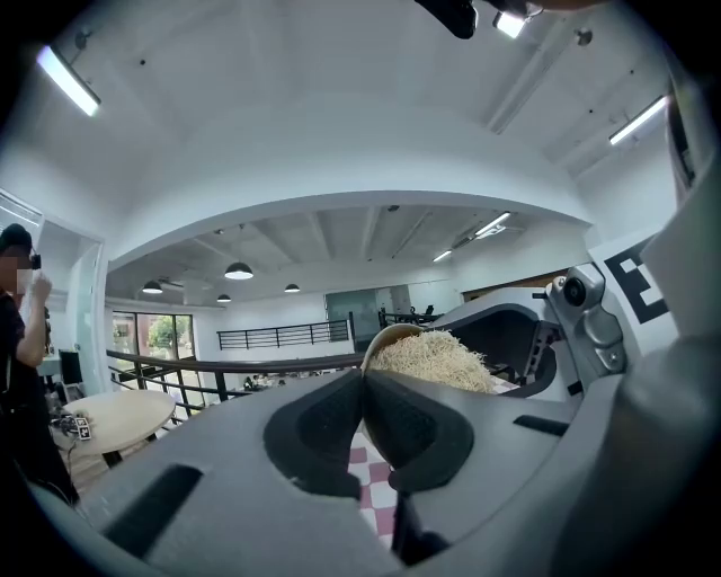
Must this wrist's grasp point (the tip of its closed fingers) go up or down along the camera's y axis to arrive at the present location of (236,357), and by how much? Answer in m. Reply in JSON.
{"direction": "down", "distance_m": 3.124}

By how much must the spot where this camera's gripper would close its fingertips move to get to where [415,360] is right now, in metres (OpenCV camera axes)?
(0.031, 0.000, 0.003)

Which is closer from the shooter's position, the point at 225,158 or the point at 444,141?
the point at 225,158

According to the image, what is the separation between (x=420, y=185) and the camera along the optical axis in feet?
4.180

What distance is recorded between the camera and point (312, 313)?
22.216 ft

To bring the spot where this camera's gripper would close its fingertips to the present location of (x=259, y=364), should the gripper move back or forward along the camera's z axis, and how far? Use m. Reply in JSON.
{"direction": "forward", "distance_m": 0.923}

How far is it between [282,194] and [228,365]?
1.380m

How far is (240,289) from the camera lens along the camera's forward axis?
246.26 inches

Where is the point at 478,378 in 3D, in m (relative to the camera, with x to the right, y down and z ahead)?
(0.071, 0.056, 0.084)

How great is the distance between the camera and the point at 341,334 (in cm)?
686.6

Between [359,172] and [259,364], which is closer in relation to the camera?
[259,364]

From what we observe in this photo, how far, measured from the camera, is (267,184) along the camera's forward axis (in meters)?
1.178

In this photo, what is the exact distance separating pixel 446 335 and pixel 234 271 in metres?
3.389

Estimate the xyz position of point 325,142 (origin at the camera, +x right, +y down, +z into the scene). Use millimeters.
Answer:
(-322, -1284, 1242)

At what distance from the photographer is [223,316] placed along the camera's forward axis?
20.428ft

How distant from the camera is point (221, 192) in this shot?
3.785 ft

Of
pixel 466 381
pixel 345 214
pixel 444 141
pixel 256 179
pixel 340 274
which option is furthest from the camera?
pixel 340 274

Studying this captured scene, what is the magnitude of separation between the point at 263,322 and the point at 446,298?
26.175 feet

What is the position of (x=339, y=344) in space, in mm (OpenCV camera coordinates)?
(-874, 2392, 6715)

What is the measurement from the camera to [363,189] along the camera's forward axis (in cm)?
122.2

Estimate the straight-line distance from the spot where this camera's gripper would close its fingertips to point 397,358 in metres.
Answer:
0.022

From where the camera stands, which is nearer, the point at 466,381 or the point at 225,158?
the point at 466,381

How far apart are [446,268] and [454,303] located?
5.303ft

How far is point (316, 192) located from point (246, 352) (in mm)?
7898

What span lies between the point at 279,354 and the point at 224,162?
700.1 cm

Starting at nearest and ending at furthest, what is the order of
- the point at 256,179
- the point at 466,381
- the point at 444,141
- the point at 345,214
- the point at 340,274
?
the point at 466,381, the point at 256,179, the point at 444,141, the point at 345,214, the point at 340,274

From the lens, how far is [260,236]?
14.008ft
